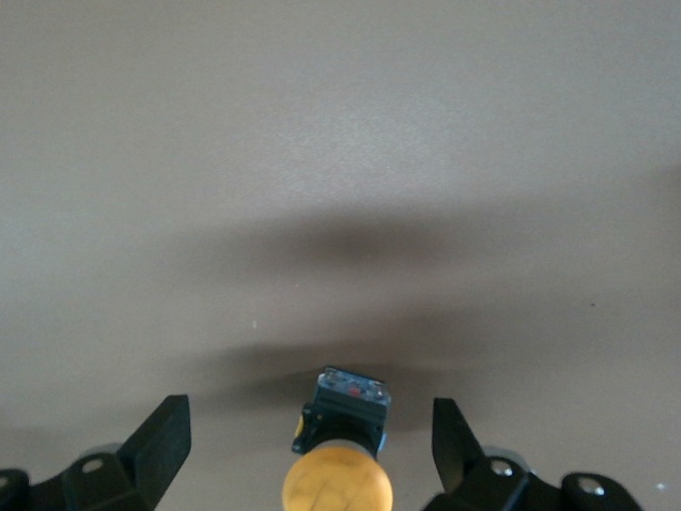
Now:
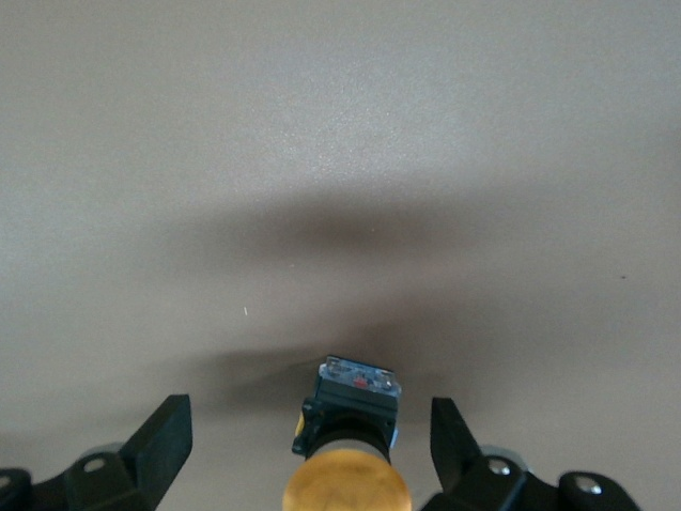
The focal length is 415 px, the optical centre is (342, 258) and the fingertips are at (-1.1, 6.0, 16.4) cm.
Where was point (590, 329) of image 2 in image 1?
[580, 338]
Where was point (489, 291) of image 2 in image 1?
[482, 303]
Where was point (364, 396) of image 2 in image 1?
[357, 403]
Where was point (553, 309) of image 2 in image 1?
[544, 319]
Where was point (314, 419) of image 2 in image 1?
[312, 422]
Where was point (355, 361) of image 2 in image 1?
[351, 372]
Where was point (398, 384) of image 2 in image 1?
[388, 394]
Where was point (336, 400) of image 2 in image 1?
[332, 406]
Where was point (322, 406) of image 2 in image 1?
[320, 411]
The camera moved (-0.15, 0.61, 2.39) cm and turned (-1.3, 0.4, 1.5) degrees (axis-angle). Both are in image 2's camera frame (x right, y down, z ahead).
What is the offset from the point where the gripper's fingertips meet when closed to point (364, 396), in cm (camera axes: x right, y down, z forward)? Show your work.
Same point in image 1: (357, 403)
Lens distortion: small
With the camera's turn undone = (357, 403) rotated by (1.3, -0.4, -1.5) degrees = (358, 392)
Parallax in x = 358 − 364 = -6 px, too small to triangulate
Depth ≈ 16.3 cm
Right of the camera = (x − centre x) × depth ÷ focal length = (364 − 342) × 16.3 ÷ 415 = 0.9 cm
Down from the camera = (y − centre y) × depth ÷ focal length = (396 − 258) × 16.3 ÷ 415 = 5.4 cm
From the fingertips = (right, down, depth) − fingertips = (0.9, 5.4, 16.3) − (-1.1, 6.0, 16.4) = (2.0, -0.6, -0.1) cm
Would closing now pinch that exact spot? yes
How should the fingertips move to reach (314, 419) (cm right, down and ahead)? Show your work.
Same point in image 1: (312, 422)
Lens distortion: small
With the camera's turn undone = (312, 422) rotated by (1.3, -0.4, -1.5) degrees = (314, 412)
Parallax in y = 412 − 419 = -7 px, too small to triangulate
Depth ≈ 16.1 cm
Right of the camera = (x − centre x) × depth ÷ focal length = (314 − 342) × 16.1 ÷ 415 = -1.1 cm
Down from the camera = (y − centre y) × depth ÷ focal length = (419 − 258) × 16.1 ÷ 415 = 6.2 cm
From the fingertips = (right, down, depth) − fingertips = (-1.1, 6.2, 16.1) − (-1.1, 6.0, 16.4) = (0.0, 0.2, -0.3) cm
Would closing now pinch that exact spot? yes
